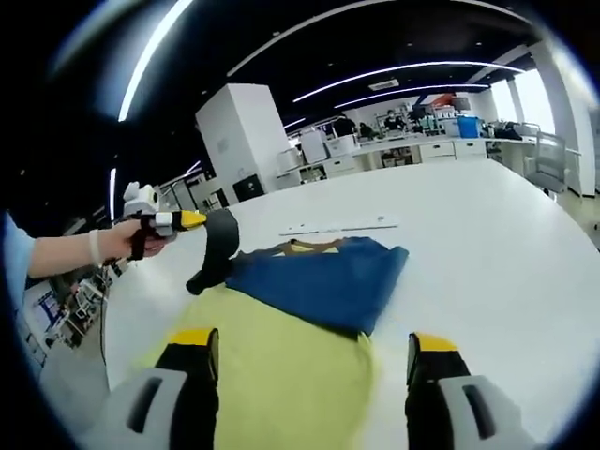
| estimated depth of the black sleeve @ (x=218, y=248) | 32.2 cm |
| depth of the yellow template @ (x=281, y=375) | 15.7 cm |
| the white strip @ (x=342, y=226) depth estimate | 41.9 cm |
